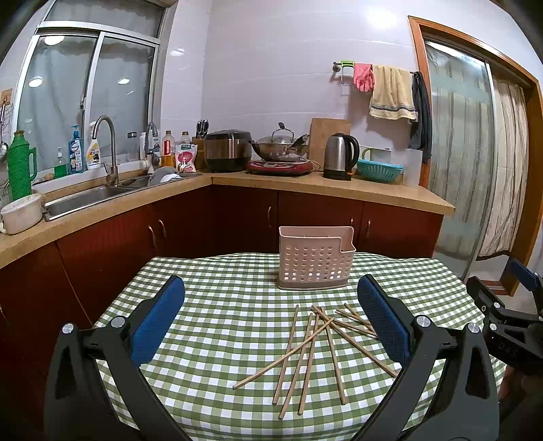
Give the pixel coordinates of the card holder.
Can't see any card holder.
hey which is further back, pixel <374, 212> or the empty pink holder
pixel <374, 212>
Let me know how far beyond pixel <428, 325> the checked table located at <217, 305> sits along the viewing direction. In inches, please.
14.3
